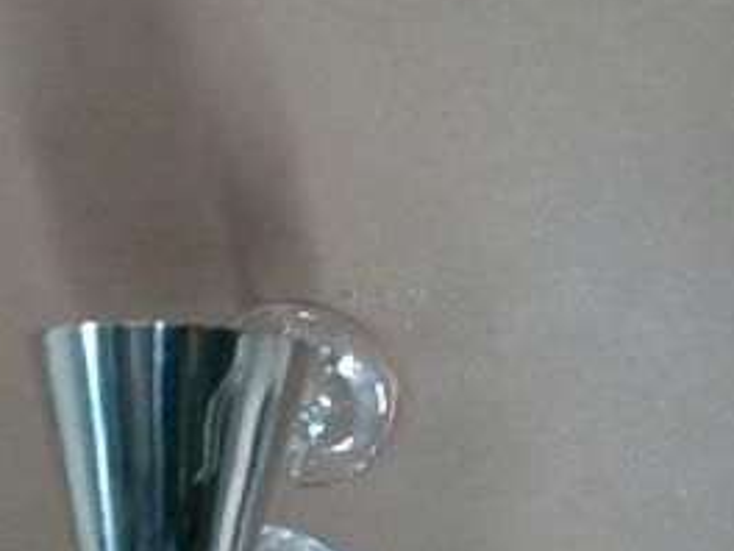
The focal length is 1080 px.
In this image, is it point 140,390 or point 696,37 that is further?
point 696,37

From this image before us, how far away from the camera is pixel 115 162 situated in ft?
1.089

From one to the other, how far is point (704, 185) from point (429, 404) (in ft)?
0.358

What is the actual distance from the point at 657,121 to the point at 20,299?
0.207 meters

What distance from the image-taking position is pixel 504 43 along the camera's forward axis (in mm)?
316

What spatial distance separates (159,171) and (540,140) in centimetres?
11.5

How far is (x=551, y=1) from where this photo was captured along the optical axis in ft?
1.022

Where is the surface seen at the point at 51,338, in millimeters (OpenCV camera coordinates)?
(-42, 8, 138)

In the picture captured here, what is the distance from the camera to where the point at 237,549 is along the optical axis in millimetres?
140

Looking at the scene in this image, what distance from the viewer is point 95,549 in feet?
0.451

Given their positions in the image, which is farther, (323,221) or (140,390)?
(323,221)

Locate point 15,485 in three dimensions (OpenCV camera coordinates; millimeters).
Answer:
(-130, 77, 381)

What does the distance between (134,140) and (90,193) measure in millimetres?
23

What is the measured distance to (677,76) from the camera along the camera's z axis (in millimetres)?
319

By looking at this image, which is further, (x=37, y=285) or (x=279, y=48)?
(x=37, y=285)

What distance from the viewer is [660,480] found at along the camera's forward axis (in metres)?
0.372

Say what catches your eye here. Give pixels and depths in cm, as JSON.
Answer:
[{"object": "jigger", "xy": [168, 463], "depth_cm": 13.5}]

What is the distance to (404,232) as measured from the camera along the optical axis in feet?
1.113
